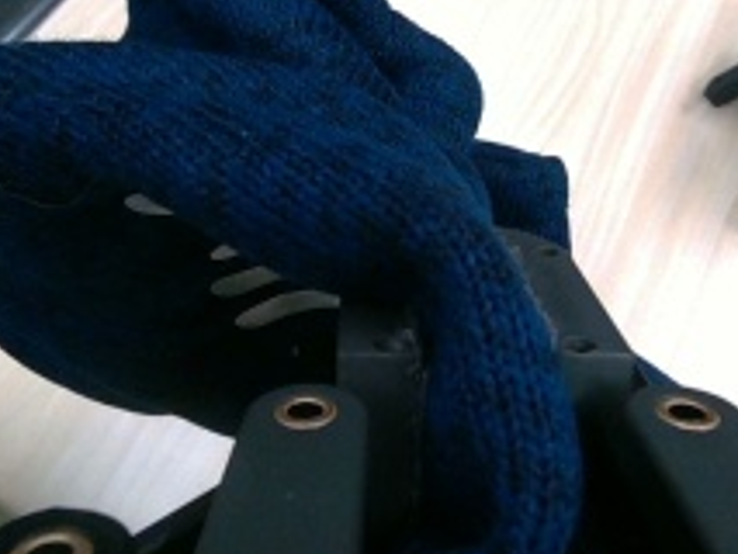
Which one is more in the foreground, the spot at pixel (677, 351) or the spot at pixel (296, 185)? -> The spot at pixel (296, 185).
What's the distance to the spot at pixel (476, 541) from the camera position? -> Approx. 7.5 cm.
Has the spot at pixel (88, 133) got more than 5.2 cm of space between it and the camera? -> Yes.
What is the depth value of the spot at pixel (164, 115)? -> Approx. 8.6 cm.
